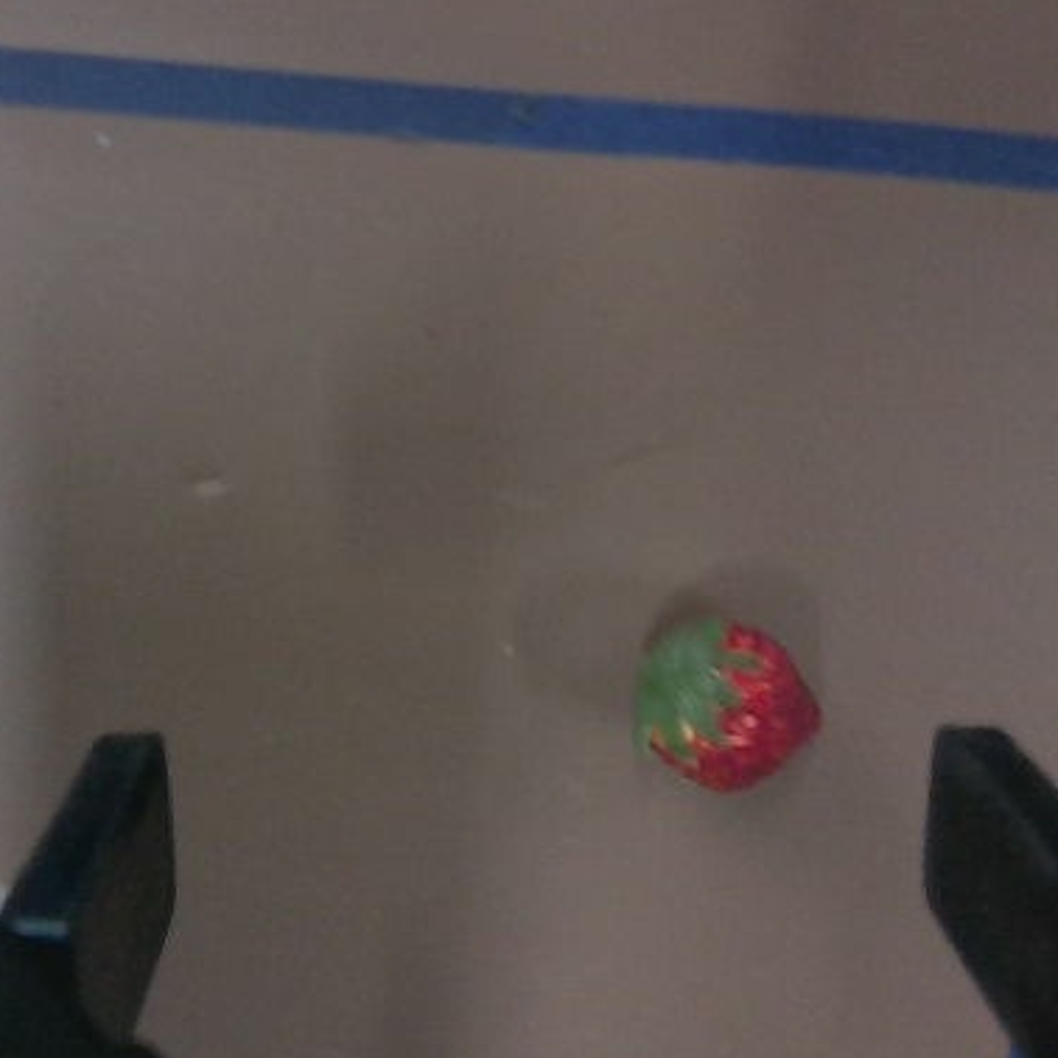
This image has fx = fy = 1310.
Please work out how wide the strawberry at (723, 706) is. (in centimetres) Leave out the unit. 3.2
I'd like the distance from the camera to the strawberry at (723, 706). (in centimetres) Leave out the unit. 23.9
